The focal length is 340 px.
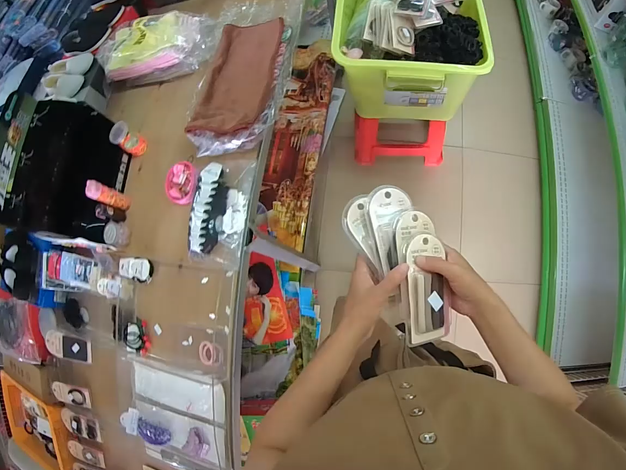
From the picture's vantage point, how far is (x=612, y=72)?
0.74m

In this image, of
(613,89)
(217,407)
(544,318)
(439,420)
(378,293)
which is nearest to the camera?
(439,420)

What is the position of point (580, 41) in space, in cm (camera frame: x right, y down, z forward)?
(123.5, -98.6, 103.2)

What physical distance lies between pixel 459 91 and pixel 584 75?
948 millimetres

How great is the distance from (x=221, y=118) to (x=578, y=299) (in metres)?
1.36

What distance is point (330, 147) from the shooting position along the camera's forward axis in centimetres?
143.6

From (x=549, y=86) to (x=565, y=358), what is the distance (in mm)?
1223

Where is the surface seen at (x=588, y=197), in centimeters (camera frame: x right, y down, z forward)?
(113.6, -16.9, 104.5)

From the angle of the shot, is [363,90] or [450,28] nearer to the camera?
[450,28]

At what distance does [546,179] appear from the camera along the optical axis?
1.16m

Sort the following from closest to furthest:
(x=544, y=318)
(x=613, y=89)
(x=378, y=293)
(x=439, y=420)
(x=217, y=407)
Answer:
(x=439, y=420) < (x=378, y=293) < (x=217, y=407) < (x=613, y=89) < (x=544, y=318)

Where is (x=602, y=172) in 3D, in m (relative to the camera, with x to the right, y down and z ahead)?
(1.247, -0.291, 1.044)

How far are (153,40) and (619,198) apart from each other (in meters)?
1.44

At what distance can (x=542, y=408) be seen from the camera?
7.92 inches

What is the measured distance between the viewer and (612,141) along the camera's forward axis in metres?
0.73

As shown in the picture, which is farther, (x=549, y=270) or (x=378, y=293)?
(x=549, y=270)

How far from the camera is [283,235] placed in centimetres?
121.7

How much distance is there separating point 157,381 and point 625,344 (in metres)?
1.27

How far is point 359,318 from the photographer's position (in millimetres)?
402

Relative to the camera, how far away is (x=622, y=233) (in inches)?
27.15

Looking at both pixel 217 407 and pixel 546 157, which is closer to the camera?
pixel 217 407

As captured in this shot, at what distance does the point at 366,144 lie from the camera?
4.210 feet

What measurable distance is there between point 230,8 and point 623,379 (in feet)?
5.09
